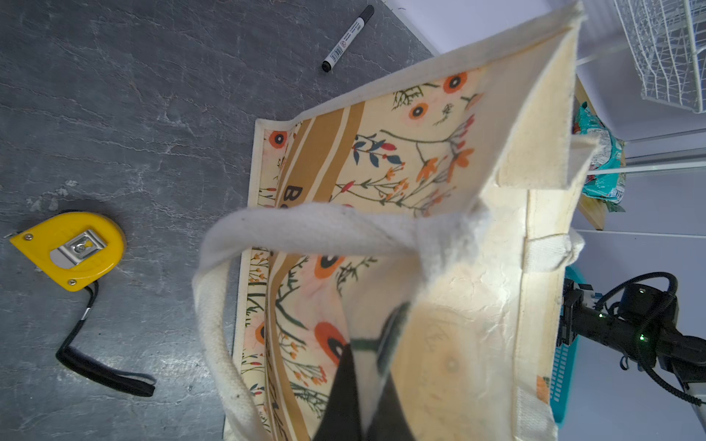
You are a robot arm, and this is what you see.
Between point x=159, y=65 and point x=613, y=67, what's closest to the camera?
point x=159, y=65
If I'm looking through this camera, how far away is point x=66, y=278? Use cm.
roughly 20.9cm
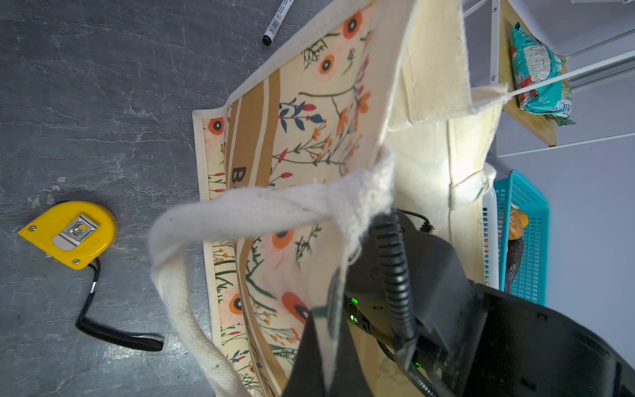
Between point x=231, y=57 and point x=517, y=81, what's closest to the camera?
point x=231, y=57
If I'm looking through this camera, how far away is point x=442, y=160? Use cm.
roughly 19.7cm
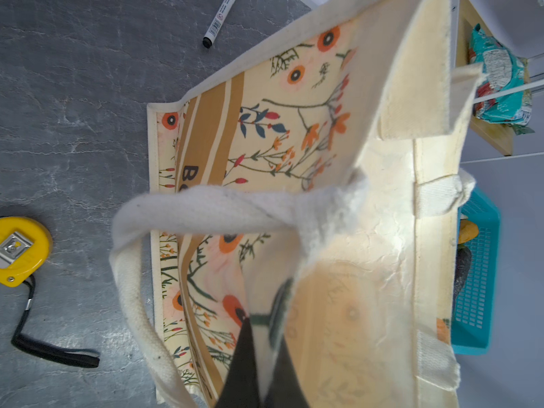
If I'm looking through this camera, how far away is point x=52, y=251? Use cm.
roughly 23.7cm
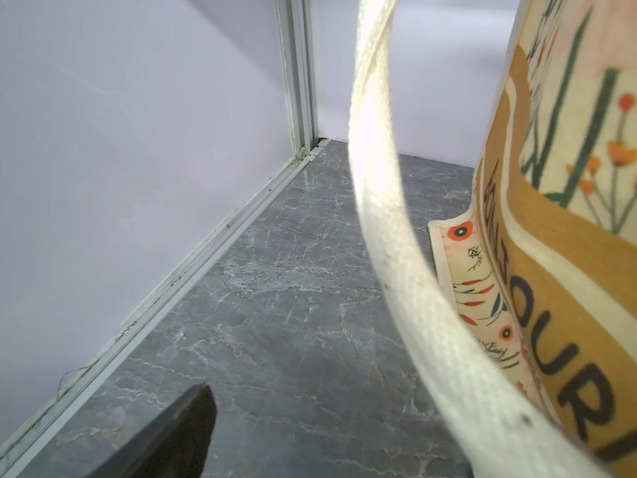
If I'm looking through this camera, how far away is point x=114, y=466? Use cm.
roughly 6.5cm
